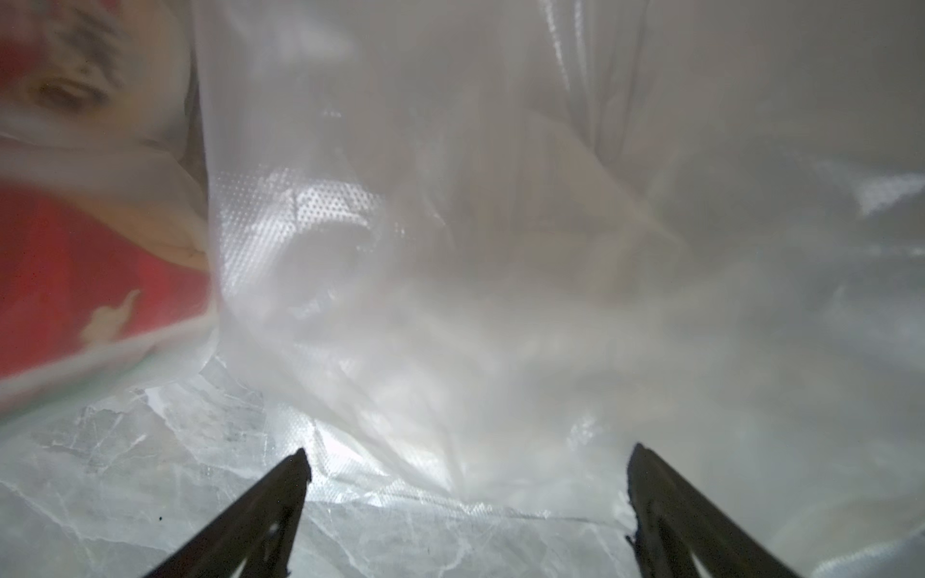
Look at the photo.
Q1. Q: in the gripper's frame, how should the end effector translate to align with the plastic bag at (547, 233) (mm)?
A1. right: 35; up: 46

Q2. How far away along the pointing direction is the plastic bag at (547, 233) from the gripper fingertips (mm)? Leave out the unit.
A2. 68

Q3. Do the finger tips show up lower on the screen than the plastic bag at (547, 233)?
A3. yes

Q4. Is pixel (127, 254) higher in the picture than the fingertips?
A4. yes

